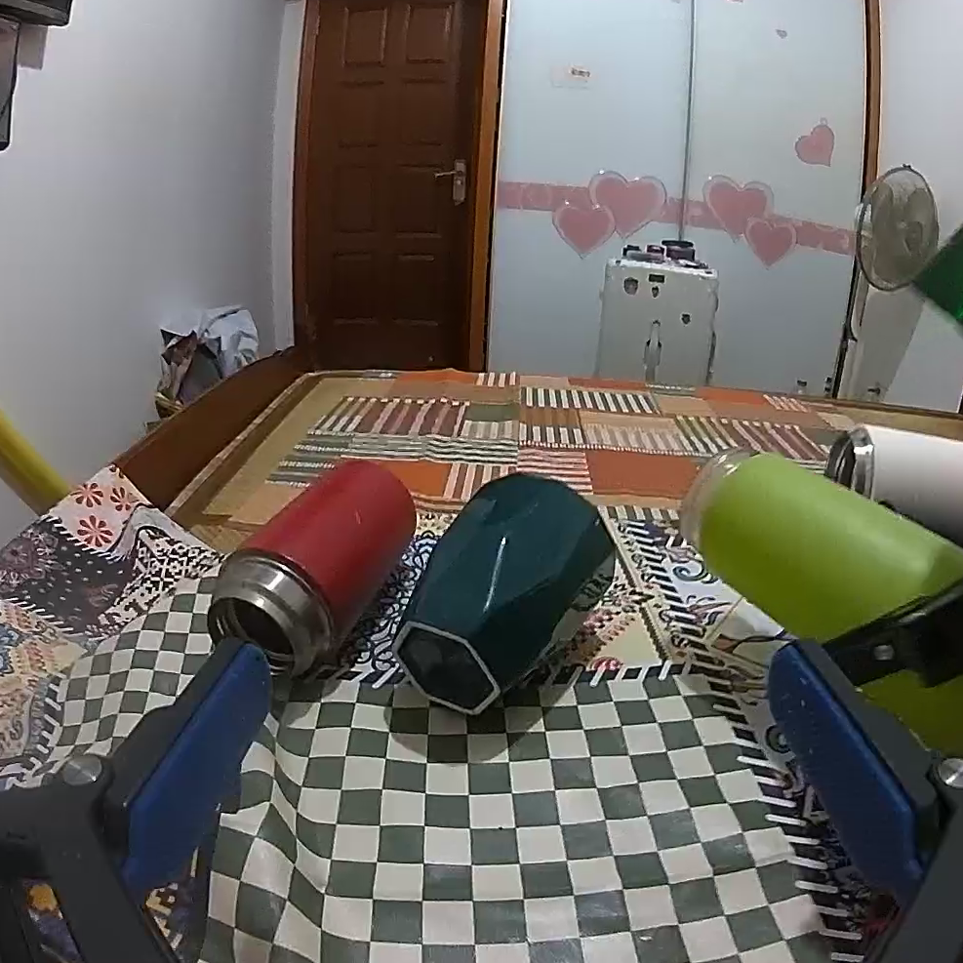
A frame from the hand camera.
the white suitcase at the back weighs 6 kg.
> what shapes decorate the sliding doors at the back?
pink hearts
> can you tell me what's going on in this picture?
a gripper with blue pads is over a patchwork-covered surface with several cups and bottles lying on their sides, in a room with a wooden door and a white suitcase at the back.
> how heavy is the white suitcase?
6 kg
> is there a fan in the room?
yes, there's a fan over on the right side.
> Width across the dark teal faceted cup @ column 508, row 593, please. [millimetres] Leave out the unit.
61
> Give me the depth of the green cup @ column 841, row 566. [millimetres] Leave out the unit.
190
